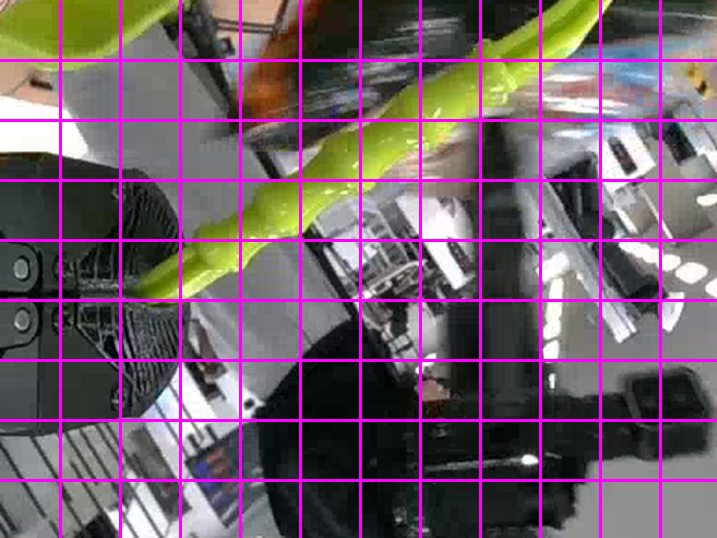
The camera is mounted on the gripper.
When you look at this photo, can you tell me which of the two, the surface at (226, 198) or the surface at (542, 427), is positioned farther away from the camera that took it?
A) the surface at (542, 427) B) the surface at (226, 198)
B) the surface at (226, 198)
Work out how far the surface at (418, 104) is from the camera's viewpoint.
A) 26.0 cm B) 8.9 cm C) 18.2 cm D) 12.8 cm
C) 18.2 cm
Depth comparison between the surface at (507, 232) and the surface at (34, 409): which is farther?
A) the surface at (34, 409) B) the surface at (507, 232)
B) the surface at (507, 232)
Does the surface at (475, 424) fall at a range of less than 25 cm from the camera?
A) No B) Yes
A) No
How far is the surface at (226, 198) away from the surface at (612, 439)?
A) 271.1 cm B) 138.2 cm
B) 138.2 cm
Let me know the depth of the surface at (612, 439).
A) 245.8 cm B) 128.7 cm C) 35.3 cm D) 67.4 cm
C) 35.3 cm
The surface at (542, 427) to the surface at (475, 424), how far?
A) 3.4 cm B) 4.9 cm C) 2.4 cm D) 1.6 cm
A) 3.4 cm
